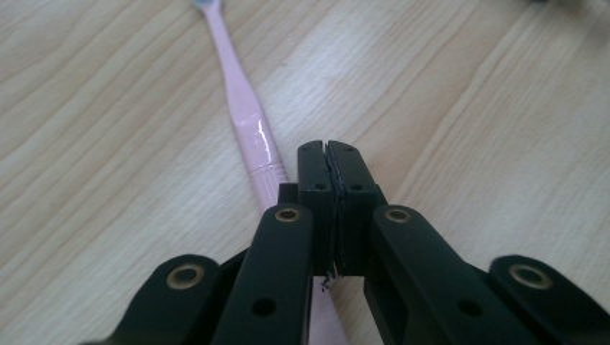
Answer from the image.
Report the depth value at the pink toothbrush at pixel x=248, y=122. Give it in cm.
around 12.0 cm
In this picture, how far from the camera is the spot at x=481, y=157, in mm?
around 124 mm
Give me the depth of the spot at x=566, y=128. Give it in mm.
around 131 mm
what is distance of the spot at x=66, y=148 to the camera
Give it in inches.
around 4.5 in
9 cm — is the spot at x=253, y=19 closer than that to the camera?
no
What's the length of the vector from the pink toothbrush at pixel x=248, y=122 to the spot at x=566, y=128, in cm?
around 13.2 cm
